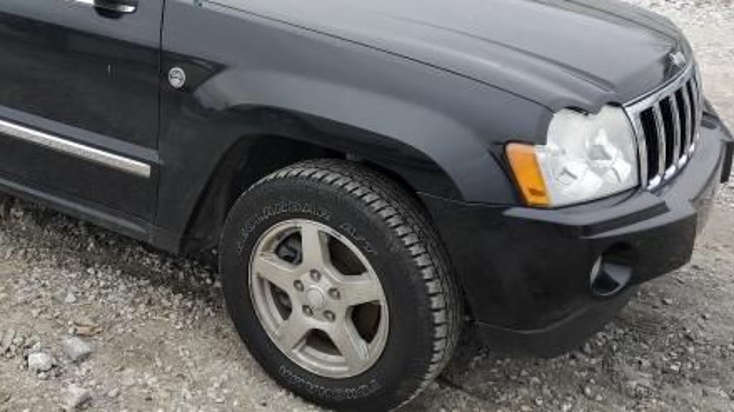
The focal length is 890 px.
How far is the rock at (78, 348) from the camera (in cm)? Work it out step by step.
Edges: (61, 349), (92, 349)
Physical span ≈ 10.8 cm
Apparent span = 92 - 61 = 31 px
Distance = focal length × physical span / apparent span = 890 × 10.8 / 31 = 310.1 cm
